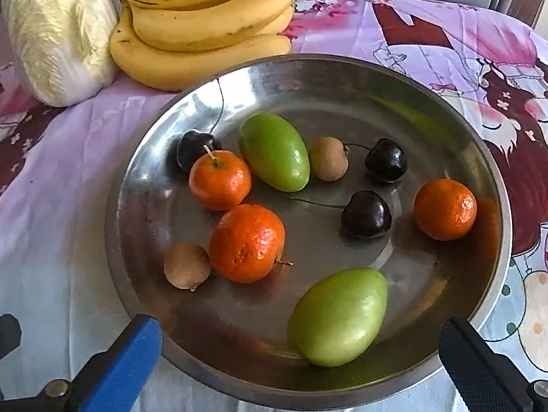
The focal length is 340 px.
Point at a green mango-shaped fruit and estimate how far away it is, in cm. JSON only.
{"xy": [339, 316], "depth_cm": 14.0}
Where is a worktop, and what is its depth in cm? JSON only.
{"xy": [35, 248], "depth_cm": 19.2}
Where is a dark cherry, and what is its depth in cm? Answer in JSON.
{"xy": [191, 147], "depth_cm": 20.8}
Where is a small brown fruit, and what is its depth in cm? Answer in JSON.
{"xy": [187, 266], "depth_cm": 16.8}
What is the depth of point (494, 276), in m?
0.15
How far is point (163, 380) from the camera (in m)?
0.15
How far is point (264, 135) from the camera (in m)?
0.20
